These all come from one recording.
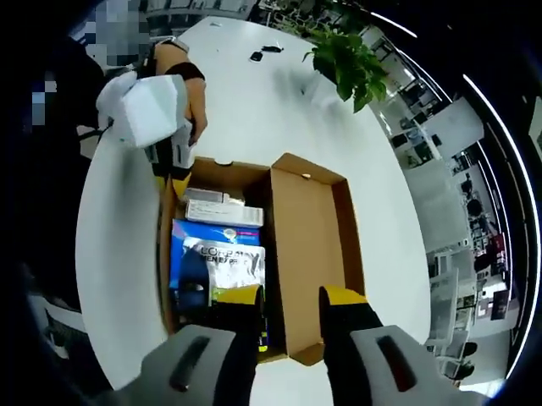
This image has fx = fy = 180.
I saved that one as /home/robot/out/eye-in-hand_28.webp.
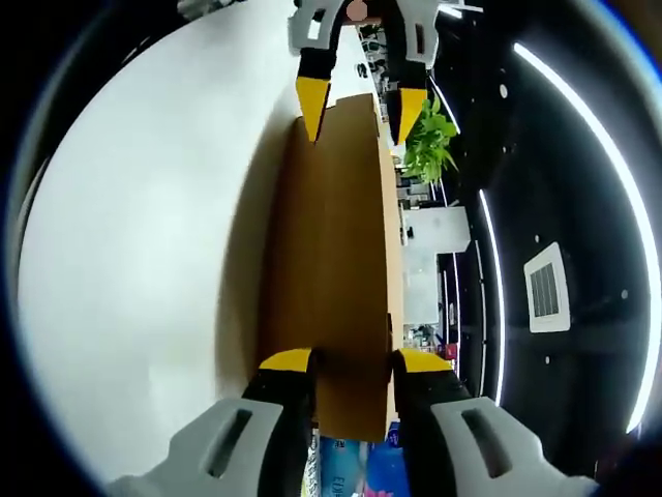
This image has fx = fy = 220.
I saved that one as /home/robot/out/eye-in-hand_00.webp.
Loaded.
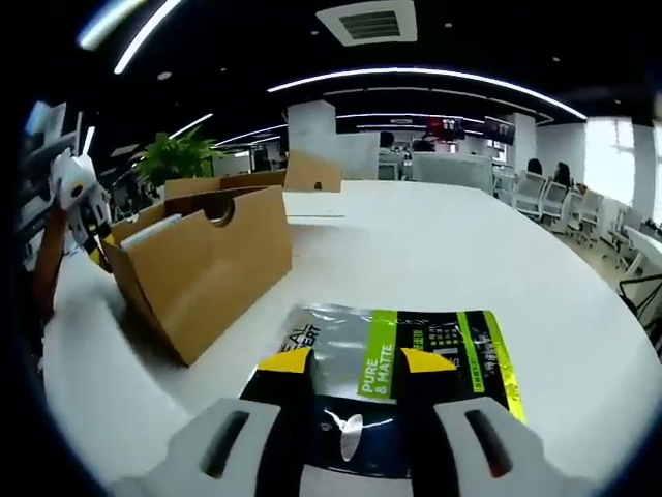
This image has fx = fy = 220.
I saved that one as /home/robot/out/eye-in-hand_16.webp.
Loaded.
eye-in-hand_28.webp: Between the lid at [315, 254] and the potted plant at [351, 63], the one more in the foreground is the lid.
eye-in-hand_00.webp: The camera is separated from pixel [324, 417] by 9.7 cm.
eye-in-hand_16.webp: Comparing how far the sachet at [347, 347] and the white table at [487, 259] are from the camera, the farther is the white table.
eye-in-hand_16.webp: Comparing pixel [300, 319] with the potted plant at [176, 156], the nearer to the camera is pixel [300, 319].
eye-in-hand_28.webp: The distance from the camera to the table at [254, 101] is 46.4 cm.
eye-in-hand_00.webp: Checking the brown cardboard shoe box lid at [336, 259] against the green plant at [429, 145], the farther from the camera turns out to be the green plant.
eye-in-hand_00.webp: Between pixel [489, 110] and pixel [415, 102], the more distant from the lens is pixel [489, 110].
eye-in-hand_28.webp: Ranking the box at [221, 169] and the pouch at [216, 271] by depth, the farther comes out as the box.
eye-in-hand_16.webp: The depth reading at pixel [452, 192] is 62.4 cm.
